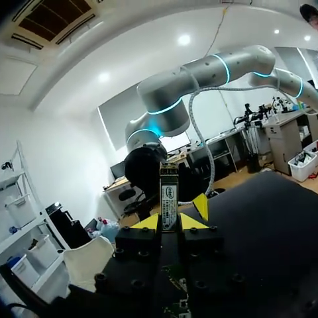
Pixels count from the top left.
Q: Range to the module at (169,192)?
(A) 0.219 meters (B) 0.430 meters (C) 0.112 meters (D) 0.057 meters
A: (C)
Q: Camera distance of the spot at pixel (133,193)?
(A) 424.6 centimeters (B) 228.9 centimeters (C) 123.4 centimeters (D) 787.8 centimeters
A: (B)
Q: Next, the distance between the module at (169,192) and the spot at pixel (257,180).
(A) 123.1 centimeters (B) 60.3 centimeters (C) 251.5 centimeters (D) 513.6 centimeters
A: (B)
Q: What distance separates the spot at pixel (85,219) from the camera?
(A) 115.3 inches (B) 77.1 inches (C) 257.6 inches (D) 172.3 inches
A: (B)
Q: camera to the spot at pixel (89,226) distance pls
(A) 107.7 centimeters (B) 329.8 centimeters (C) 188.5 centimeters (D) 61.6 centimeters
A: (C)
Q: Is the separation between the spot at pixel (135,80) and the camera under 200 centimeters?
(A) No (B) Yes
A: (A)
